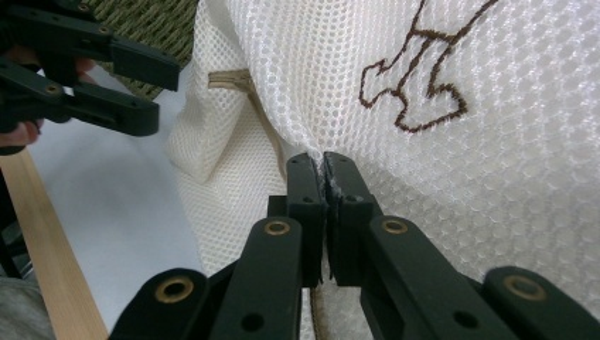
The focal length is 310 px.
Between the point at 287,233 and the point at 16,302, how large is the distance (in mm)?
336

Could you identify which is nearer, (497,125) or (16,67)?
(497,125)

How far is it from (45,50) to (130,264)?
0.502ft

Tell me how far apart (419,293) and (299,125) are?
0.086 m

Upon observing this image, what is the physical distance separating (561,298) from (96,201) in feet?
1.062

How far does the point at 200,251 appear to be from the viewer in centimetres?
20.9

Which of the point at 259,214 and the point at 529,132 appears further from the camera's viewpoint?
the point at 259,214

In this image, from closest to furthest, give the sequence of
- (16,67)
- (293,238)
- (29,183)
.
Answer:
(293,238), (16,67), (29,183)

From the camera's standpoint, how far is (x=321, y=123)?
153mm

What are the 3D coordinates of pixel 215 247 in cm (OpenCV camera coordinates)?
(-5.6, 5.1, 20.4)

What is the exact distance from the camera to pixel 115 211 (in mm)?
265

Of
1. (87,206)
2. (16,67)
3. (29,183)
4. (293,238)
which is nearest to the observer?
(293,238)

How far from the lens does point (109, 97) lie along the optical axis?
16.0cm

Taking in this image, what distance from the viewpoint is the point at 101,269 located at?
0.793 ft

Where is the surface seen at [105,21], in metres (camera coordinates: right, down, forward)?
(-0.160, -0.122, 0.252)

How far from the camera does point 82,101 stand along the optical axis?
0.159 meters

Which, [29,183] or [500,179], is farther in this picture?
[29,183]

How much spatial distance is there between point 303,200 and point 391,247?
0.026 metres

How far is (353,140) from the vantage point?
0.470 ft

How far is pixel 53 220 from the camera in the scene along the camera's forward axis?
1.004 feet

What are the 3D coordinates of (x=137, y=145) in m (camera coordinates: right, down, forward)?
(-0.155, -0.024, 0.294)

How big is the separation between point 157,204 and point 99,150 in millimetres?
120

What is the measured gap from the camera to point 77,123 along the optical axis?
0.355 meters
